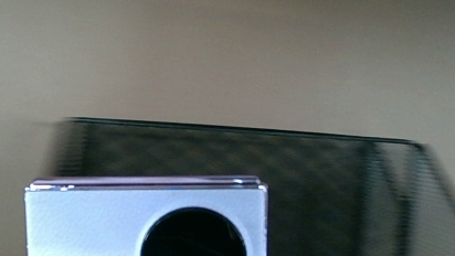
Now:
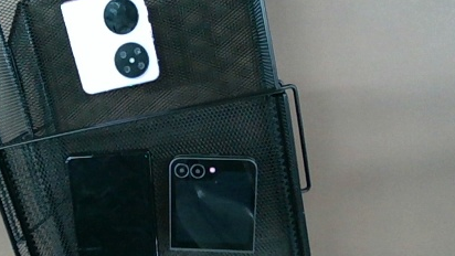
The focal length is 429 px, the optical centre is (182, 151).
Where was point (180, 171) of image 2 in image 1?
out of view
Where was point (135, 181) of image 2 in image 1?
out of view
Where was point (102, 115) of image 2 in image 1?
out of view
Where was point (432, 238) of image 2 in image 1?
out of view
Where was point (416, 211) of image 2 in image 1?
out of view
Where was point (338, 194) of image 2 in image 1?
out of view
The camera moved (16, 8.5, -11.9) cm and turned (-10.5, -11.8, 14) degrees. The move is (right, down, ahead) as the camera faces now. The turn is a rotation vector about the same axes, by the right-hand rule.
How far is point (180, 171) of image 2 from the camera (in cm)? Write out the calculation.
Same point in image 1: out of view, so can't triangulate
Depth ≈ 34.9 cm
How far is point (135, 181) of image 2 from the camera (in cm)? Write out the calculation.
Same point in image 1: out of view, so can't triangulate
Depth ≈ 36.0 cm
